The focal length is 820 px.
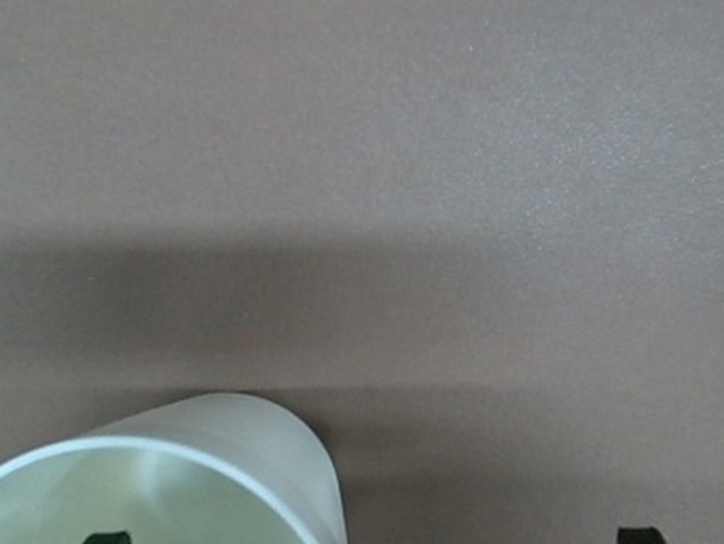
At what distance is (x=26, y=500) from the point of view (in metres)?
0.16

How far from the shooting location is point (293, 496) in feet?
0.46

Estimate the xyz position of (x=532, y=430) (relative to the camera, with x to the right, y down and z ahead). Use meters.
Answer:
(0.044, 0.041, 0.211)

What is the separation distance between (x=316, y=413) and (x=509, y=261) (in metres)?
0.06

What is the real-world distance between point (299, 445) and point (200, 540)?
0.05m

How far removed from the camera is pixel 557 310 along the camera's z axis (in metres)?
0.21

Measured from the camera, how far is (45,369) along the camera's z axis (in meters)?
0.22

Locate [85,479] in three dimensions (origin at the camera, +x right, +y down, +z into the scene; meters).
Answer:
(-0.064, 0.049, 0.199)

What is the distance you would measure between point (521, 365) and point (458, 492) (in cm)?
3.7

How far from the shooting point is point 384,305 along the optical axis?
0.21 meters

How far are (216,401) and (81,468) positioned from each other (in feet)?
0.11

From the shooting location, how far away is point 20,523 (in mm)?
161

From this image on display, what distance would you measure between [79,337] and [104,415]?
0.070ft

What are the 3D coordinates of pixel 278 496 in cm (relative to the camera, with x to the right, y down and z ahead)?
(-1.3, 3.6, 13.3)

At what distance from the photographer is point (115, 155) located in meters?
0.21

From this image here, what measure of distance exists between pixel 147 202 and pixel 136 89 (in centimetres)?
2.9

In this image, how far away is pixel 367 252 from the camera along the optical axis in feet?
0.69

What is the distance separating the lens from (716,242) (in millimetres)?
204
